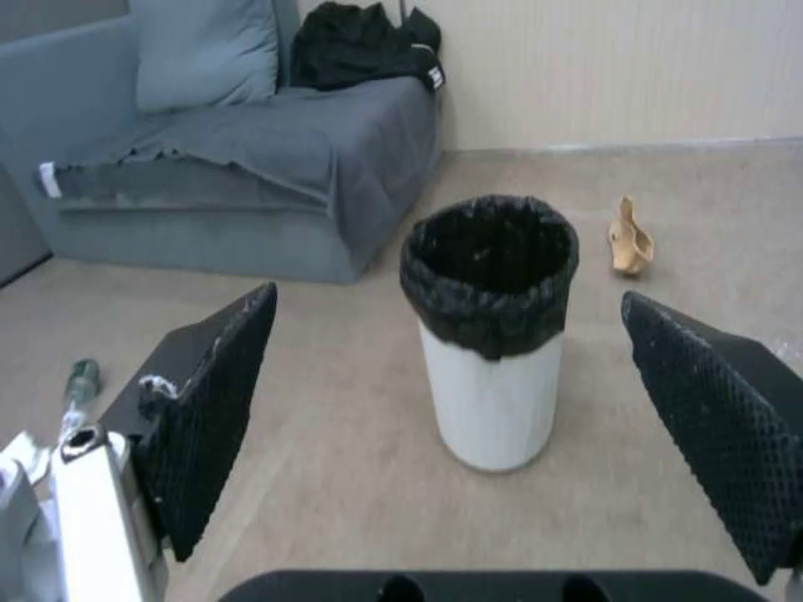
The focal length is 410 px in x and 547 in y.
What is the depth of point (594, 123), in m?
1.40
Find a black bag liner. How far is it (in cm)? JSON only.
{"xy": [489, 264], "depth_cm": 69.4}
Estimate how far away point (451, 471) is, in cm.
64.9
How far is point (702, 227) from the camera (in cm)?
98.7
